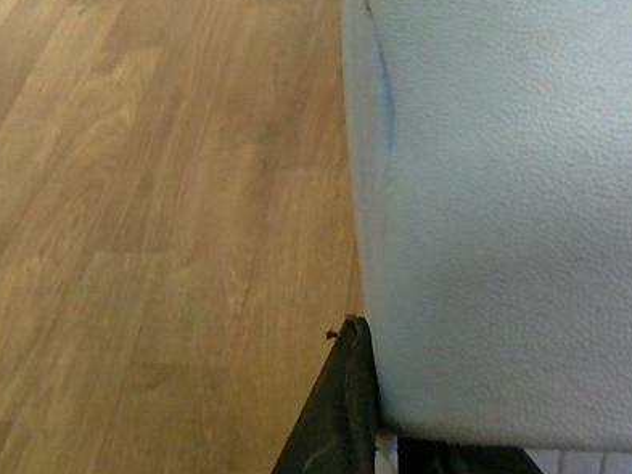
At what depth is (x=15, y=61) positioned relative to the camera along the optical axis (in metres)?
0.967

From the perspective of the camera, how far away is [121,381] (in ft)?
2.087

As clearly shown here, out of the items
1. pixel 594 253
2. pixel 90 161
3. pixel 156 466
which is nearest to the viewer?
pixel 594 253

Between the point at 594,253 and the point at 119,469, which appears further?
the point at 119,469

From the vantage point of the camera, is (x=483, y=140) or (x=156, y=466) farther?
(x=156, y=466)

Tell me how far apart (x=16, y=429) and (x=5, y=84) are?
1.791ft

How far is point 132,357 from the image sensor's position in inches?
25.46

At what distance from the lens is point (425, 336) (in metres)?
0.073

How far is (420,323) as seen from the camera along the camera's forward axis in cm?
7.4

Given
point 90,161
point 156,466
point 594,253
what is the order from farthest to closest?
point 90,161, point 156,466, point 594,253

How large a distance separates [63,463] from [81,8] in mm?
700

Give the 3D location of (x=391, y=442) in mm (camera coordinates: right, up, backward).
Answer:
(9, -25, -79)

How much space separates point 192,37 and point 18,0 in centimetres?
38.2

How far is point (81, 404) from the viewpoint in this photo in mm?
635

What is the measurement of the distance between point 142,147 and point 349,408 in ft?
2.537

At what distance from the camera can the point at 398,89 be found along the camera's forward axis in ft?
0.252

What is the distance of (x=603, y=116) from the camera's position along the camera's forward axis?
0.208 ft

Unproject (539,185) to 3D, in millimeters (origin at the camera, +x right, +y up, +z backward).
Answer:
(23, 5, -64)

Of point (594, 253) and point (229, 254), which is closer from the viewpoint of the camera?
point (594, 253)

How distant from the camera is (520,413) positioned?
2.70 inches

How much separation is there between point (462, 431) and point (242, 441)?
0.532m

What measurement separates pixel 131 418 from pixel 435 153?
600 millimetres

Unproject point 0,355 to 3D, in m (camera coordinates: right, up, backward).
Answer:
(-0.336, -0.127, -0.691)
